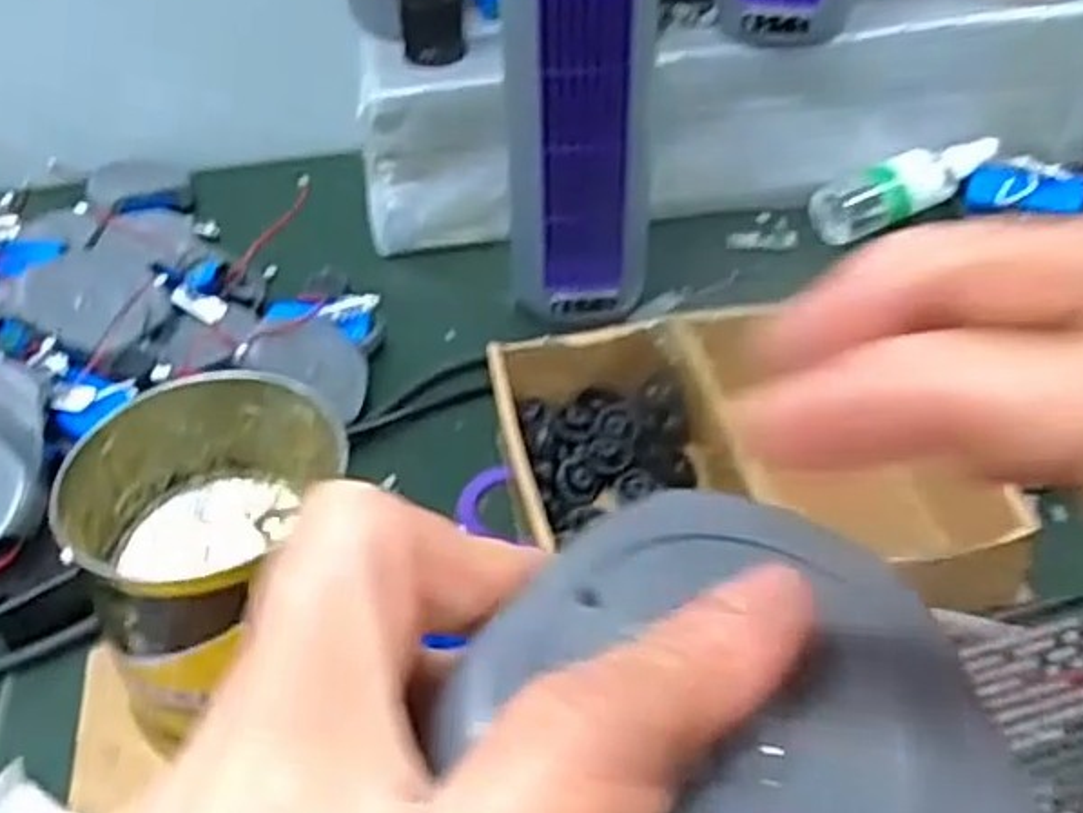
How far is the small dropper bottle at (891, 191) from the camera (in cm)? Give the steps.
Opposite edges: (811, 226), (999, 143)
True size ≈ 13.9 cm
Size in the image = sqrt((999 - 811)^2 + (226 - 143)^2) = 206 px
Focal length ≈ 1090 px
Depth = focal length * true size / size in the image = 1090 * 13.9 / 206 = 73.5 cm
